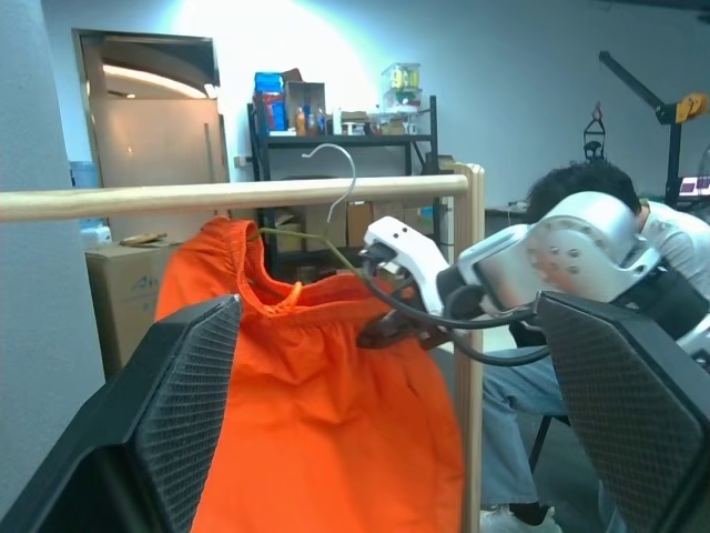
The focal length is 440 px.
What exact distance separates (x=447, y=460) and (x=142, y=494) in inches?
16.30

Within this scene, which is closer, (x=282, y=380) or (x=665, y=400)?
(x=665, y=400)

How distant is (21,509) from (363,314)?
0.36 m

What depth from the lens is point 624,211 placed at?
26.7cm

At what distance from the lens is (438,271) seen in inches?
14.06

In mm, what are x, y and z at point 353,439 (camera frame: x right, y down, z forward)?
(-1, 162, 412)

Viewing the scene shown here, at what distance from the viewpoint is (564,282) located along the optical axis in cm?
27.9

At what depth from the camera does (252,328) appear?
400 millimetres

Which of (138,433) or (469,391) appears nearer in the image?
(138,433)

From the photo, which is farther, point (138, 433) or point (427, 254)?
point (427, 254)

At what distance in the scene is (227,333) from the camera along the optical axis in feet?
0.31

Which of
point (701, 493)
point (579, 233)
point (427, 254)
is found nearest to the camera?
point (701, 493)

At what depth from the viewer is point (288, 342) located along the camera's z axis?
1.342 ft

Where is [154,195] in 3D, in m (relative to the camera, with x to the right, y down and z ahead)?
(-0.168, -0.061, 0.366)

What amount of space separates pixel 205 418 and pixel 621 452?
0.242 ft

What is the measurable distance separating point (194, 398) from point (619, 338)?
2.91 inches

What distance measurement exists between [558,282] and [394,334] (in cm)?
15.0

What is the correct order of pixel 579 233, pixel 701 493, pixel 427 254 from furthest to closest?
pixel 427 254 → pixel 579 233 → pixel 701 493

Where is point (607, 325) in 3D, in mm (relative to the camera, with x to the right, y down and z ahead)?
(45, 10, 77)

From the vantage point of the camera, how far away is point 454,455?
0.43m

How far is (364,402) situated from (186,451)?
0.37 meters

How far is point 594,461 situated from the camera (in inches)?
3.23

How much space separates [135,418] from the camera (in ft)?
0.20
